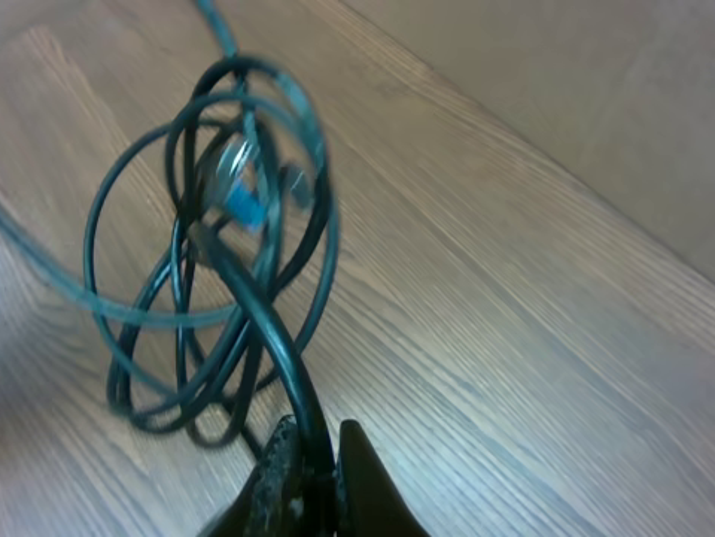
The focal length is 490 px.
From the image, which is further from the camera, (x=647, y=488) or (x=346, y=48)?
(x=346, y=48)

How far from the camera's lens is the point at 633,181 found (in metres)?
0.505

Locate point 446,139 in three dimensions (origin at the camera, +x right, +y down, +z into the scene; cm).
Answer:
(10.8, -15.8, 59.8)

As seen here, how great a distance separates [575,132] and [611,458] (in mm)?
329

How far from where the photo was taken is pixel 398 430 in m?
0.443

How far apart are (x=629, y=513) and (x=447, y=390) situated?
0.568 feet

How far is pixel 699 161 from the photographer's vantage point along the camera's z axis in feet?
1.444

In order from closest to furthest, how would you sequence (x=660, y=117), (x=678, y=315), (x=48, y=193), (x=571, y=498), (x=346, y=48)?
(x=571, y=498)
(x=660, y=117)
(x=678, y=315)
(x=48, y=193)
(x=346, y=48)

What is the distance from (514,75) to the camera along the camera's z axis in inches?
21.63

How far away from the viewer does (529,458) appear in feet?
1.407

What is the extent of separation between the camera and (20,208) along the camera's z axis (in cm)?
57.5

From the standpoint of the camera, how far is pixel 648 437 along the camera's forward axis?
43.4cm

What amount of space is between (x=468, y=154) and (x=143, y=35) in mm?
526

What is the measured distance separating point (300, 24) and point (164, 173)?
1.030 feet

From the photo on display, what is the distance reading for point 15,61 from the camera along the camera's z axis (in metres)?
0.702

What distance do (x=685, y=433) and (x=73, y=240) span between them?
0.657 m

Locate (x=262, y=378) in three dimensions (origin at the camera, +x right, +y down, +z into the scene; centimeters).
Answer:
(-9.3, 10.7, 47.0)

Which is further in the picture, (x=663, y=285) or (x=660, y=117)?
(x=663, y=285)

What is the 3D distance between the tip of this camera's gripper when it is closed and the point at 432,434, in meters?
0.372

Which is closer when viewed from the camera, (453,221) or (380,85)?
(453,221)

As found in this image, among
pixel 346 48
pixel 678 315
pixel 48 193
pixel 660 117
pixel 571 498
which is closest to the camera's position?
pixel 571 498

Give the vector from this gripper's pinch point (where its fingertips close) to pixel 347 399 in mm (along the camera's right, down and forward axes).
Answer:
(-5, 89, 363)

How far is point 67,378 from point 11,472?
95 mm

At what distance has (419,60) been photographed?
664mm

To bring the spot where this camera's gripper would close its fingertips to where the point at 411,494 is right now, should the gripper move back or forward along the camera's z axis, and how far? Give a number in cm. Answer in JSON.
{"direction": "forward", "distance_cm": 32.4}

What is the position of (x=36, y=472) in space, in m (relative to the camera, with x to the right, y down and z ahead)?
(-0.301, 0.191, 0.435)

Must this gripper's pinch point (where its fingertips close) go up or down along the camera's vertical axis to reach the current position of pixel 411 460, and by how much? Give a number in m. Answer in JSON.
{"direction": "down", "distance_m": 0.135}
